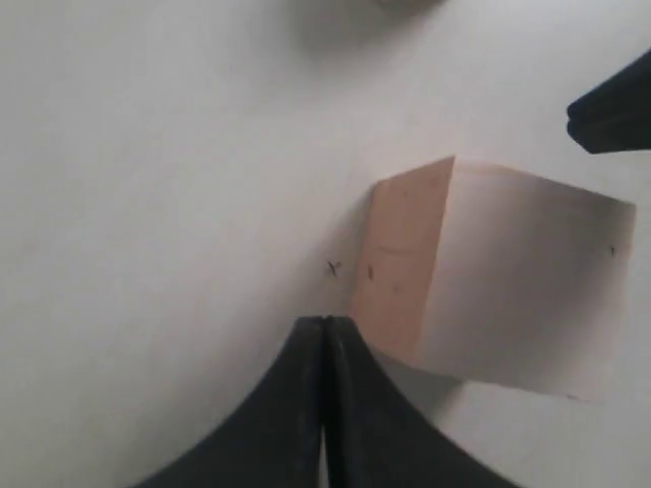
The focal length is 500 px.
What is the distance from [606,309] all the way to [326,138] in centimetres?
13.9

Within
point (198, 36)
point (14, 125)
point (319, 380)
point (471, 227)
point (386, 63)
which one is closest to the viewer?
point (319, 380)

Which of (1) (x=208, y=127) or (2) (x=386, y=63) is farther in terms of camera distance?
(2) (x=386, y=63)

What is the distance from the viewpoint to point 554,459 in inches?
10.61

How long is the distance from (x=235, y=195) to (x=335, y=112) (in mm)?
65

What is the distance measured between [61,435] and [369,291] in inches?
5.48

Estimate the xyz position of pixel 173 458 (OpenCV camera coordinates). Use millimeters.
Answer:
(-65, 101, 217)

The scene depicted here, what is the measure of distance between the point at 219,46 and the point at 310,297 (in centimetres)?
12.5

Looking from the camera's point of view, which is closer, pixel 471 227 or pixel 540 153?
pixel 471 227

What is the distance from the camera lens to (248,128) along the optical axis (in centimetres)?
23.5

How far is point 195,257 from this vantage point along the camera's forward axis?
0.224m

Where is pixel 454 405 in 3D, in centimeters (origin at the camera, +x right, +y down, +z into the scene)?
(6.6, 9.3, 25.5)

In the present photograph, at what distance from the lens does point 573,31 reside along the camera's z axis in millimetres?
288

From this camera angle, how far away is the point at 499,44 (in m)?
0.275

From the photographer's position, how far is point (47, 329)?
0.677ft

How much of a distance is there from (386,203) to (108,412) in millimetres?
147

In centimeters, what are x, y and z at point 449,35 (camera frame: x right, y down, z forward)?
(6.6, -9.9, 26.7)

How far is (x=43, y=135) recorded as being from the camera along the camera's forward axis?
0.211m

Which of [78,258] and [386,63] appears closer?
[78,258]

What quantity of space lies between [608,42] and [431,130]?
12.8 centimetres

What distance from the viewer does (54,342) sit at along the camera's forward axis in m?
0.207

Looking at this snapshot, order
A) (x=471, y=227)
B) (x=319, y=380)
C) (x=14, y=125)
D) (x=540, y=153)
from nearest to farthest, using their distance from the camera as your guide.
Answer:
(x=319, y=380), (x=471, y=227), (x=14, y=125), (x=540, y=153)

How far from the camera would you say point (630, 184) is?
11.52 inches
